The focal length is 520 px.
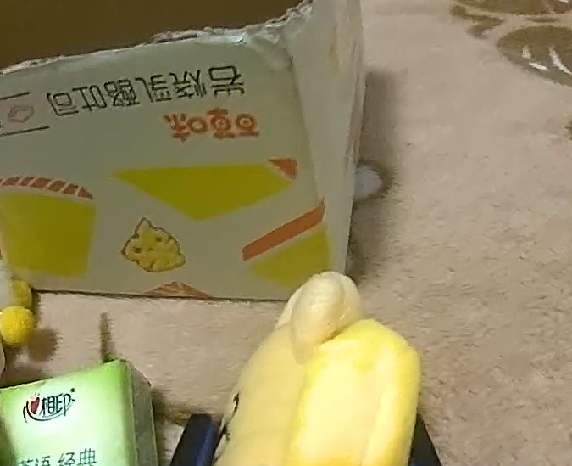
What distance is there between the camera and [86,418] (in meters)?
0.141

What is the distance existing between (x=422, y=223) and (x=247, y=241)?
0.077 metres

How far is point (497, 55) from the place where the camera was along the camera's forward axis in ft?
0.936

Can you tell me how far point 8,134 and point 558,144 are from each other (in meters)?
0.229

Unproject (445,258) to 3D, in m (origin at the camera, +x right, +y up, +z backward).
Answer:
(0.060, -0.009, -0.192)

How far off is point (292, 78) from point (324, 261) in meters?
0.069

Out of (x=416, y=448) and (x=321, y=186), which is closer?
(x=416, y=448)

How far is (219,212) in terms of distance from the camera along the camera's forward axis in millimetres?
160

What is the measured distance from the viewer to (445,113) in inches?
9.88

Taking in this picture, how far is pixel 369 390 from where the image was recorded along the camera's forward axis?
94mm

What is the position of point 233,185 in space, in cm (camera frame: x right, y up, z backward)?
(-1.5, 1.4, -15.0)

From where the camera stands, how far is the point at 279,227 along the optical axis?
161mm

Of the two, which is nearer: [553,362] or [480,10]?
[553,362]

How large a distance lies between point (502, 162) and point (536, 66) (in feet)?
0.326

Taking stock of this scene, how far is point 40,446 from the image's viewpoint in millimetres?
136

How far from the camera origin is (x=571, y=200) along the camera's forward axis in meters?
0.200

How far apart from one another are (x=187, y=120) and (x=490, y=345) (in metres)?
0.121

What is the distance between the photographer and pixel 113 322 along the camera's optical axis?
202 mm

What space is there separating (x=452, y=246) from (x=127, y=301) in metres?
0.131

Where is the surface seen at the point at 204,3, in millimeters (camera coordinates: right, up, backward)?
(-42, 118, -250)

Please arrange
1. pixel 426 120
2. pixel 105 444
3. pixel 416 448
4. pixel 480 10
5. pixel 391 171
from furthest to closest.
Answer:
pixel 480 10
pixel 426 120
pixel 391 171
pixel 105 444
pixel 416 448

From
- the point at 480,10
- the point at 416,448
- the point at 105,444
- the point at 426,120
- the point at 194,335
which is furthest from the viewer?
the point at 480,10

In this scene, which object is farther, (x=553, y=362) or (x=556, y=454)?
(x=553, y=362)
